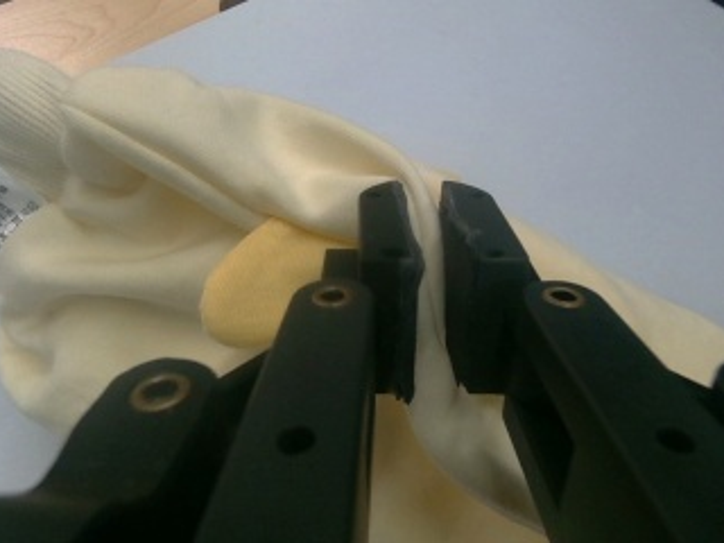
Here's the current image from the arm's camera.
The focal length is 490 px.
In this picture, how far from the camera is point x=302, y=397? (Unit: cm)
6.1 cm
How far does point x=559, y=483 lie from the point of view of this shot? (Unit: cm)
7.2 cm
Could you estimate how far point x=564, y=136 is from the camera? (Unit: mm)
257 mm
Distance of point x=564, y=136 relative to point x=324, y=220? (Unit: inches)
7.5 in
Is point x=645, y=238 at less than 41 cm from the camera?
yes
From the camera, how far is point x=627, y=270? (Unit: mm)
219 mm
